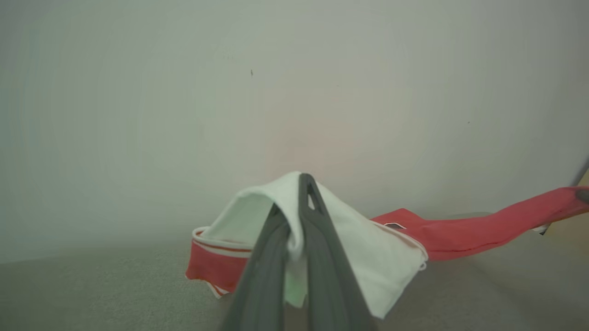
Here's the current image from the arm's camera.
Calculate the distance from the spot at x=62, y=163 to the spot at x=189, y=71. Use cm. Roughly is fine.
25 centimeters
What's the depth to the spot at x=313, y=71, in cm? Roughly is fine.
40 centimeters or so.
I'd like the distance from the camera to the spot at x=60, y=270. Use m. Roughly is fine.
I'd say 0.26 meters.
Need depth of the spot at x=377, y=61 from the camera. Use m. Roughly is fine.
It's roughly 0.43 meters from the lens.
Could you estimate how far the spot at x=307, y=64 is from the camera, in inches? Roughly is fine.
It's about 15 inches away.
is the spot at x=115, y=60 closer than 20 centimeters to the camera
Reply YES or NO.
NO
